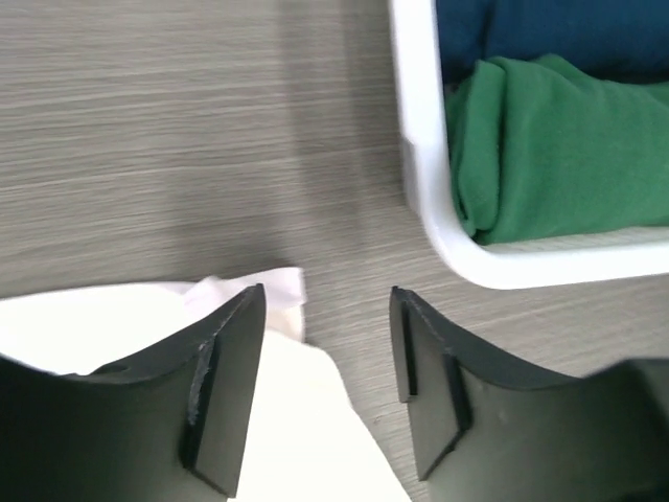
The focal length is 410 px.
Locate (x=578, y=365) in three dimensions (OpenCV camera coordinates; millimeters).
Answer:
(180, 85, 301)

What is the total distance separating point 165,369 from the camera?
7.4 cm

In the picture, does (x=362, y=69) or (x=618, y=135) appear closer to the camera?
(x=618, y=135)

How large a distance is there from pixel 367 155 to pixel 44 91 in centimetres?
18.3

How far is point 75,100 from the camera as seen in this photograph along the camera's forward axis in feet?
0.724

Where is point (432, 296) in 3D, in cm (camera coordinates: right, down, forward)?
(6.4, 3.1, 27.2)

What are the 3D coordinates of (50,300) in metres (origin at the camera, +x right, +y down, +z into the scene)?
(-0.151, 0.027, 0.214)

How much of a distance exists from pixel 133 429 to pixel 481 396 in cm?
5.2

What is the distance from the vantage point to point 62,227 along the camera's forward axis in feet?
0.720

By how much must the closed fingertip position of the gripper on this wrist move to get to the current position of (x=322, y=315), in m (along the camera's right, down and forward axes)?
(-0.006, 0.022, 0.105)

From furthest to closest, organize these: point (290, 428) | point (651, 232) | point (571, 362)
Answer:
point (571, 362)
point (290, 428)
point (651, 232)

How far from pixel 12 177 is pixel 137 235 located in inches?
2.70

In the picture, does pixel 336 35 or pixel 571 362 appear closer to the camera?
pixel 336 35

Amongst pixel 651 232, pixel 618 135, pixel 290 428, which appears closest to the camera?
pixel 618 135

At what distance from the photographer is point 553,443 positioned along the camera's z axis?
49 mm

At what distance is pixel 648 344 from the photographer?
0.316 m

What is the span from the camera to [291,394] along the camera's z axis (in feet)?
0.815

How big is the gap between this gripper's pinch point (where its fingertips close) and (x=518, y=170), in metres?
0.096

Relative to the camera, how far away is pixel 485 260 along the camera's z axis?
6.40 inches

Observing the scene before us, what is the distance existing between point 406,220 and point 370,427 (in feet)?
0.444

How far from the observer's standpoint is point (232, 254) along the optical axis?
24.1 cm

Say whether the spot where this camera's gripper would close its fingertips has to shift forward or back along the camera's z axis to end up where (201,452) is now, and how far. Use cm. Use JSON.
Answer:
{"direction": "back", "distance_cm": 6.7}

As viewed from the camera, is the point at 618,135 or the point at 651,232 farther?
the point at 651,232

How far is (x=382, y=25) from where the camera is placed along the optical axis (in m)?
0.263

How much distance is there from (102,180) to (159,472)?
199 mm

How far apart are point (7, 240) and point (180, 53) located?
5.42 inches

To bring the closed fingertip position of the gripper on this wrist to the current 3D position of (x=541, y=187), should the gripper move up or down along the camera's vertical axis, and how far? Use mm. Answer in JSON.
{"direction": "up", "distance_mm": 45}
